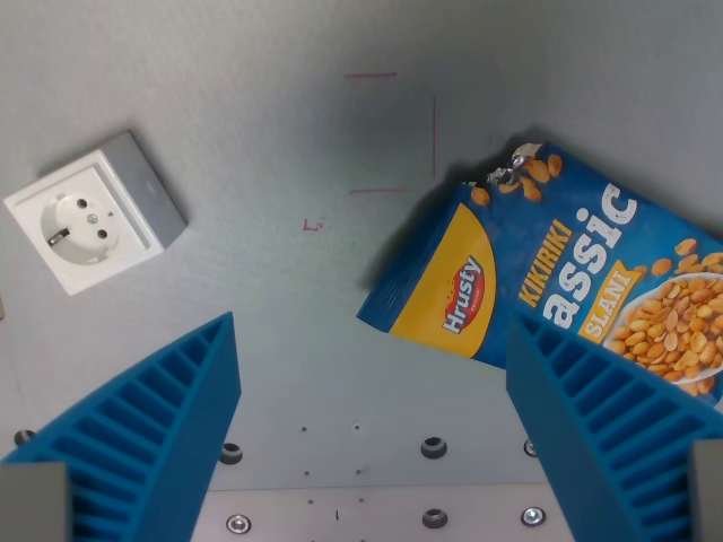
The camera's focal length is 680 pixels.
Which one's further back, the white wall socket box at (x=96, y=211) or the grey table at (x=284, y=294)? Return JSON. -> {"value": "grey table"}
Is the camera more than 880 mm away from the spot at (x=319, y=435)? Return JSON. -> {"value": false}
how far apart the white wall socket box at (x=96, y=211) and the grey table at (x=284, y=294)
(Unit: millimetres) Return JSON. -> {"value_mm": 119}
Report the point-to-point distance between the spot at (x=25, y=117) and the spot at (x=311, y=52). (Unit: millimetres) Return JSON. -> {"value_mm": 164}
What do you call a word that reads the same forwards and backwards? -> A palindrome
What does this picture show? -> A gripper's two blue ribbed fingers are over a grey surface holding a white power socket and a blue and yellow bag of peanuts.
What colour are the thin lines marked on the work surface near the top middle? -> Red
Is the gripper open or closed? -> The gripper is open.
